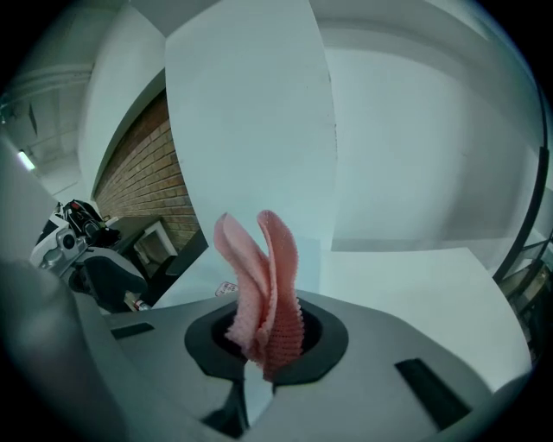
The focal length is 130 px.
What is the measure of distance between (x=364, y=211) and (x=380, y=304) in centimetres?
33.4

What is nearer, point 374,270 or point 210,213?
point 374,270

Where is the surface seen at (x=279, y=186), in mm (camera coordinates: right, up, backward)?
(7, 73, -268)

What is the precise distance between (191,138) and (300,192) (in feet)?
1.006

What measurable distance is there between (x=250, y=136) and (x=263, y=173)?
81 millimetres

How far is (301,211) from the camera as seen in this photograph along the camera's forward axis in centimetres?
28.0

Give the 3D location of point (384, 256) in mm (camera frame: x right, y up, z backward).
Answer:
(274, -90, -269)

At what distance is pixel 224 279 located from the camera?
0.201 metres

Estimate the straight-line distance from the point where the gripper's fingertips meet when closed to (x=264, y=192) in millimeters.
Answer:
213

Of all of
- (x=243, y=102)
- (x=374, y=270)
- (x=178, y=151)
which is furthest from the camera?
(x=178, y=151)

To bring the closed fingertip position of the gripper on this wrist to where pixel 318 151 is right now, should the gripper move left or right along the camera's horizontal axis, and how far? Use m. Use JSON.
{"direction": "right", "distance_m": 0.084}

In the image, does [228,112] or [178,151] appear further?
[178,151]

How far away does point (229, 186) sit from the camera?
0.991 feet

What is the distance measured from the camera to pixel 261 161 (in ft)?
0.825

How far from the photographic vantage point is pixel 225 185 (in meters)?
0.304

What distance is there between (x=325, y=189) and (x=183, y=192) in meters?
0.716

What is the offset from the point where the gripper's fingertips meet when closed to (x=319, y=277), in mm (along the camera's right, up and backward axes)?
(76, -36, -86)

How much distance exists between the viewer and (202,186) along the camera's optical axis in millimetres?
327

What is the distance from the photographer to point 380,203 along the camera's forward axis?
1.280 feet

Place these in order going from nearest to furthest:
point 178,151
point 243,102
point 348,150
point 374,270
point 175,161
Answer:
1. point 243,102
2. point 374,270
3. point 178,151
4. point 348,150
5. point 175,161

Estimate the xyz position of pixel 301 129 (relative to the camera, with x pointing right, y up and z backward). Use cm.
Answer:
(4.5, 16.4, -20.3)

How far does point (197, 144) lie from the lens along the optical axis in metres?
0.270

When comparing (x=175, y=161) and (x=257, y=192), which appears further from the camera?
(x=175, y=161)

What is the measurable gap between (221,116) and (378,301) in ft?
1.610

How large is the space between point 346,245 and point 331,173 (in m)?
0.396

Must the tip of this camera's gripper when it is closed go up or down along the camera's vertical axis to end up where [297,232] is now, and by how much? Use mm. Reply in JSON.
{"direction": "up", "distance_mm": 26}

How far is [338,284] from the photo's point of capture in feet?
0.776
